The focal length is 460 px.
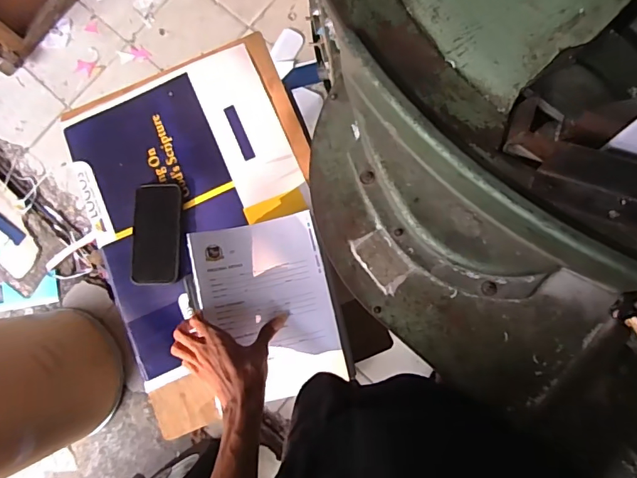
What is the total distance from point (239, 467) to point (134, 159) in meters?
0.59

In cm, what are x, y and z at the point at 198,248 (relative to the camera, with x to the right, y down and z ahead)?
(-17.0, 1.4, 65.2)

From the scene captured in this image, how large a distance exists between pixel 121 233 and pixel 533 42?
698 millimetres

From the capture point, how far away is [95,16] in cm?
166.3

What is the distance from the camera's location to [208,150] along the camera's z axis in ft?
2.71

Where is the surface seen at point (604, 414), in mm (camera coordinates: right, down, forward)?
(309, 190, 500)

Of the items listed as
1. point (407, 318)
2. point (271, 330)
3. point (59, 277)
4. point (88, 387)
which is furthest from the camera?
point (59, 277)

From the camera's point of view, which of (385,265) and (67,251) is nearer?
(385,265)

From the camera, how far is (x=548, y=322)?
1.705ft

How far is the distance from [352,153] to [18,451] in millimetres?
1133

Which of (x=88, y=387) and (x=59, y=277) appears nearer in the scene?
(x=88, y=387)

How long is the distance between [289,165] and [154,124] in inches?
10.47

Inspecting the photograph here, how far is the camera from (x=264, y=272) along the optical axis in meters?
0.67

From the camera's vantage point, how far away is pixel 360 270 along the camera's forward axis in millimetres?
552

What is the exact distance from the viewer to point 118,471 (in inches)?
57.65

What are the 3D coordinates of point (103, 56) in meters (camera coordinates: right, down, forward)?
(-0.761, -0.643, 1.630)

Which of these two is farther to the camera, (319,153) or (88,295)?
(88,295)

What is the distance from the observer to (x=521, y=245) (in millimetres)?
505

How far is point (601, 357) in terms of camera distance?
0.51m

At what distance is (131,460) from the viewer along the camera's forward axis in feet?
4.83

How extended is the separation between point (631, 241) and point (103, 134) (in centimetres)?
83.1

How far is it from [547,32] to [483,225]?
20.3cm

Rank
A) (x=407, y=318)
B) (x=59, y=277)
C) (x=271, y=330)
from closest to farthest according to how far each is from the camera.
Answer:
(x=407, y=318) → (x=271, y=330) → (x=59, y=277)
